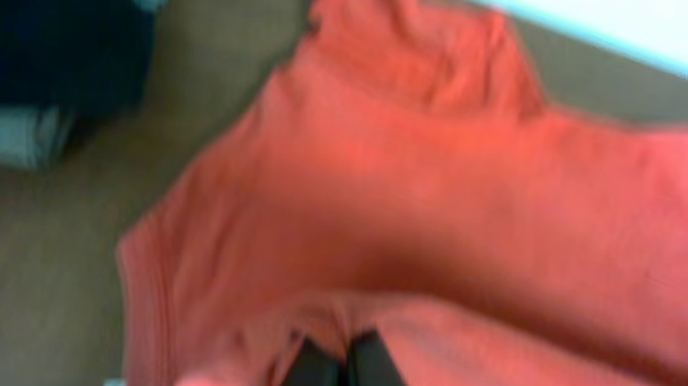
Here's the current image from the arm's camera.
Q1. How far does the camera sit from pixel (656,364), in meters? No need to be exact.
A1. approximately 0.28m

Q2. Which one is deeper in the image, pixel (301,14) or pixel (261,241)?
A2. pixel (301,14)

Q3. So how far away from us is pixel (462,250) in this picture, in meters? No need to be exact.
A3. approximately 0.29m

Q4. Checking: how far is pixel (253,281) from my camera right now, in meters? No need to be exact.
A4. approximately 0.25m

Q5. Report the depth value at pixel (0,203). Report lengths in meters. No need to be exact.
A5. approximately 0.24m

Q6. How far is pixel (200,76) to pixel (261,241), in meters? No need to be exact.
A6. approximately 0.13m

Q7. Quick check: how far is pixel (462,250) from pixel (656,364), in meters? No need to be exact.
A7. approximately 0.15m

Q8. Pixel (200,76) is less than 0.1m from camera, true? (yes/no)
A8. no

